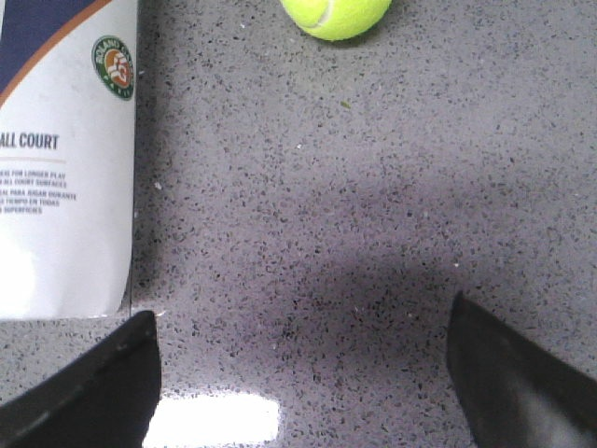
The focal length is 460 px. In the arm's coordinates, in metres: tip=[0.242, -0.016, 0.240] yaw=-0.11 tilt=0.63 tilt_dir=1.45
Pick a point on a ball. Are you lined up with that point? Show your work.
Ball: pixel (328, 19)
Spot straight below the gripper: (305, 341)
Error right in the image ≈ 0.015 m
Error up in the image ≈ 0.164 m
Image right, in the arm's axes = (cos(yaw), sin(yaw)) = (cos(-0.11), sin(-0.11)) = (0.994, -0.110)
Image up, in the arm's axes = (-sin(yaw), cos(yaw)) = (0.110, 0.994)
Move = error right × image right + error up × image up = 0.015 × (0.994, -0.110) + 0.164 × (0.110, 0.994) = (0.033, 0.161) m
Target = tip + move = (0.242, -0.016) + (0.033, 0.161) = (0.275, 0.145) m
Distance to move = √(0.033² + 0.161²) = 0.164 m
Lined up (within 0.02 m)? 0.164 ≥ 0.02, so no
